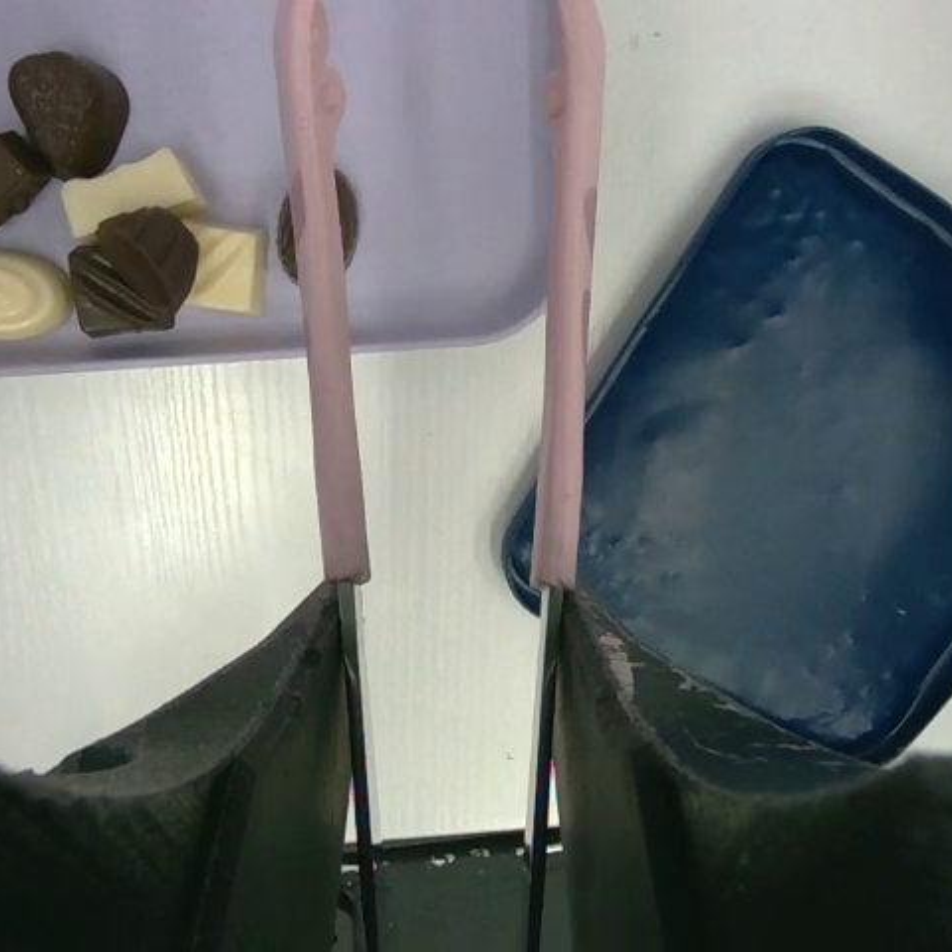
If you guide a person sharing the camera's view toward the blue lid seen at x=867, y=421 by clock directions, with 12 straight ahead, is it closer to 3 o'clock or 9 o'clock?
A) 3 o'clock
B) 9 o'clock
A)
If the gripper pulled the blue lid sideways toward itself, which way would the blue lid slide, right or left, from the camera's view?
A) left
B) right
A)
